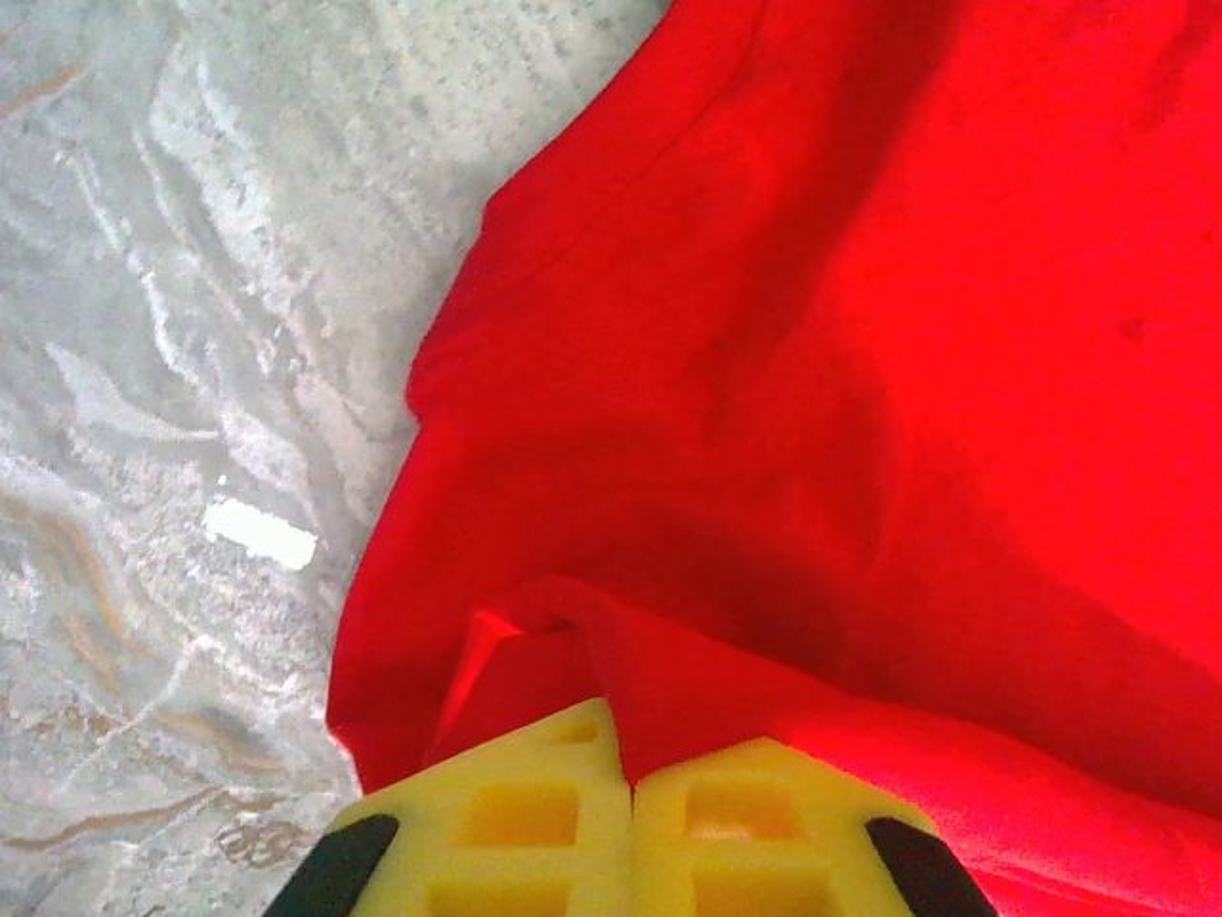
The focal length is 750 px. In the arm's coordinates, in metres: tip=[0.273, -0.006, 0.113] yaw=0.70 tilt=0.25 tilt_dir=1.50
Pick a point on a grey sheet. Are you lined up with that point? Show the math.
Grey sheet: at (170, 383)
Going straight down, the gripper lands at: (560, 497)
Offset right in the picture ≈ -0.086 m
Offset up in the picture ≈ 0.032 m
Picture right, in the arm's axes = (cos(yaw), sin(yaw)) = (cos(0.70), sin(0.70)) = (0.765, 0.644)
Picture up, in the arm's axes = (-sin(yaw), cos(yaw)) = (-0.644, 0.765)
Move = offset right × picture right + offset up × picture up = -0.086 × (0.765, 0.644) + 0.032 × (-0.644, 0.765) = (-0.086, -0.031) m
New position = tip + move = (0.273, -0.006) + (-0.086, -0.031) = (0.187, -0.037) m
Length of the move = √((-0.086)² + (-0.031)²) = 0.091 m
Lined up (within 0.02 m)? 0.091 ≥ 0.02, so no
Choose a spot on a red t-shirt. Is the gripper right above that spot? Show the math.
Red t-shirt: at (860, 383)
Going straight down, the gripper lands at: (560, 497)
Offset right in the picture ≈ 0.074 m
Offset up in the picture ≈ 0.028 m
Picture right, in the arm's axes = (cos(yaw), sin(yaw)) = (cos(0.70), sin(0.70)) = (0.765, 0.644)
Picture up, in the arm's axes = (-sin(yaw), cos(yaw)) = (-0.644, 0.765)
Move = offset right × picture right + offset up × picture up = 0.074 × (0.765, 0.644) + 0.028 × (-0.644, 0.765) = (0.039, 0.069) m
New position = tip + move = (0.273, -0.006) + (0.039, 0.069) = (0.312, 0.063) m
Length of the move = √(0.039² + 0.069²) = 0.079 m
Lined up (within 0.02 m)? 0.079 ≥ 0.02, so no
